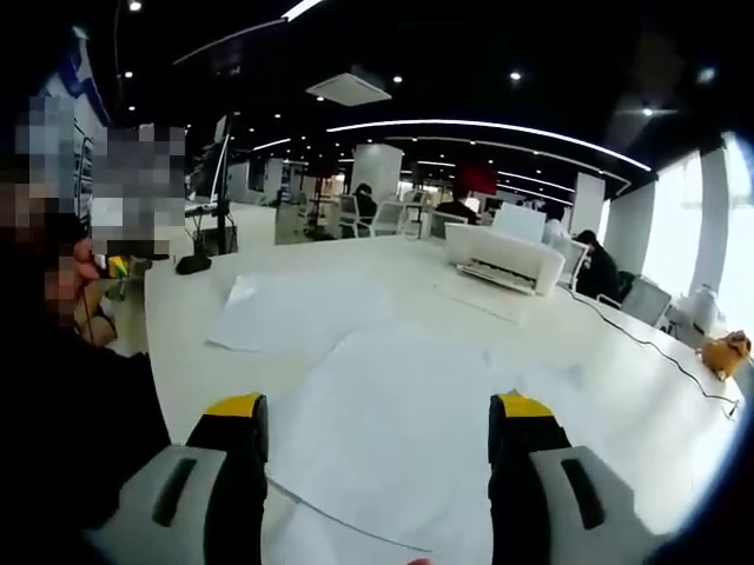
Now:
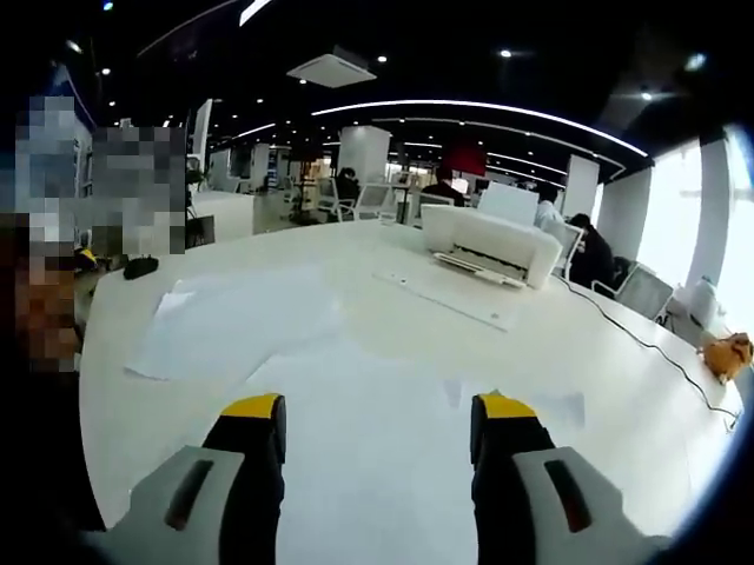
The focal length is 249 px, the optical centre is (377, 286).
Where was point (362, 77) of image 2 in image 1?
[378, 96]
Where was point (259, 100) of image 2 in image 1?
[277, 115]
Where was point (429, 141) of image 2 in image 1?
[441, 160]
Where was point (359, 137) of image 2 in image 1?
[373, 154]
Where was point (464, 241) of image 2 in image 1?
[481, 256]
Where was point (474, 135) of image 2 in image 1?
[484, 154]
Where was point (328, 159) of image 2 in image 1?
[341, 176]
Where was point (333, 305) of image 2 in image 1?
[384, 301]
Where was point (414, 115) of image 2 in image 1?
[426, 135]
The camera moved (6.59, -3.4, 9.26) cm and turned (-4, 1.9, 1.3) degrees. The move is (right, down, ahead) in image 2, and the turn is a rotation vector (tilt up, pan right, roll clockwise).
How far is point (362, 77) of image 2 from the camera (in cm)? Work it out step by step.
Same point in image 1: (378, 96)
Lens distortion: too large to triangulate
Depth ≈ 241.5 cm
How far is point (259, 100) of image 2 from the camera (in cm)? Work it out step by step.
Same point in image 1: (277, 115)
Lens distortion: too large to triangulate
Depth ≈ 346.7 cm
